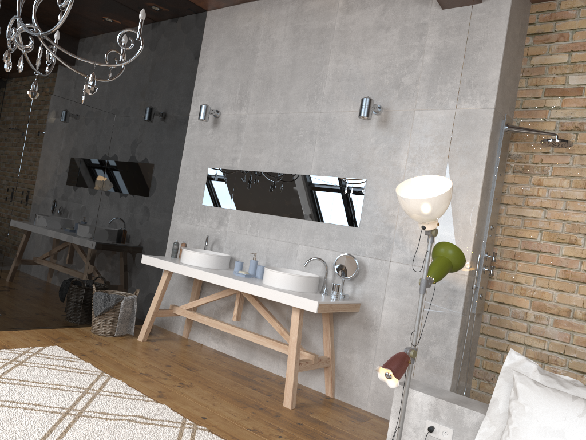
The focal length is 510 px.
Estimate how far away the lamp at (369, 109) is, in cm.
386.2
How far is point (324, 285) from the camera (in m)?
3.88
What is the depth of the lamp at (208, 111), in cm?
501.6
